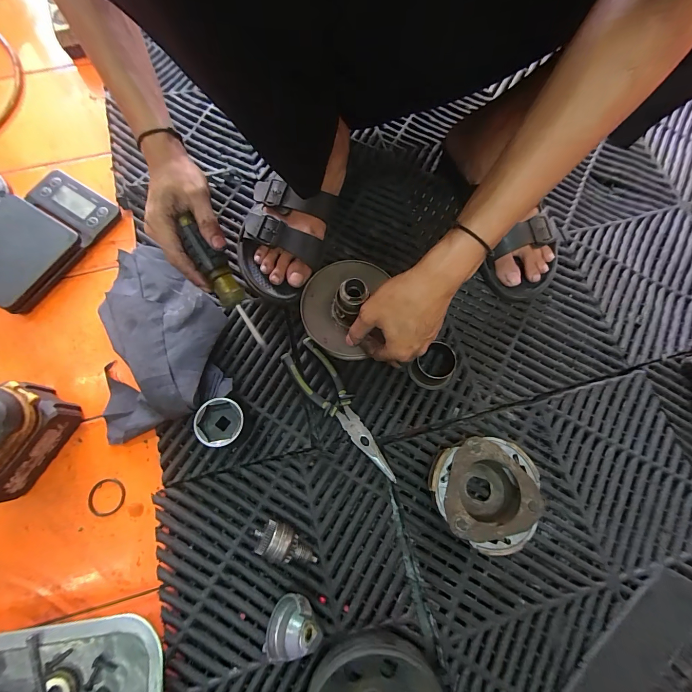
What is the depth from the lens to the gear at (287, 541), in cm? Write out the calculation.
Edges: (254, 549), (312, 549)
Physical span across the view ≈ 6.2 cm
Apparent span = 312 − 254 = 58 px
Focal length ≈ 330 px
Distance = focal length × physical span / apparent span = 330 × 6.2 / 58 = 35.3 cm
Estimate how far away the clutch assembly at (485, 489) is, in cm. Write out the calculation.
Edges: (487, 436), (487, 556)
Physical span across the view ≈ 13.3 cm
Apparent span = 556 − 436 = 120 px
Distance = focal length × physical span / apparent span = 330 × 13.3 / 120 = 36.6 cm
